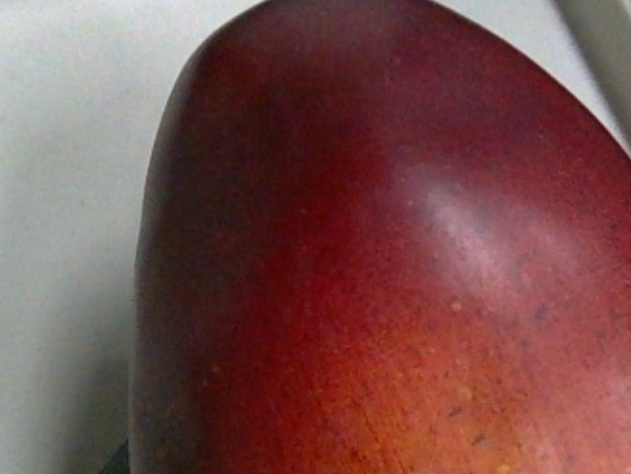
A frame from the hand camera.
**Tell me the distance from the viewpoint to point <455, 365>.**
approximately 0.061 meters

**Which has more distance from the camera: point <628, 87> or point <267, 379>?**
point <628, 87>

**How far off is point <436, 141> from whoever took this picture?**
approximately 0.068 meters

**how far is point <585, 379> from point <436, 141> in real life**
approximately 0.024 meters

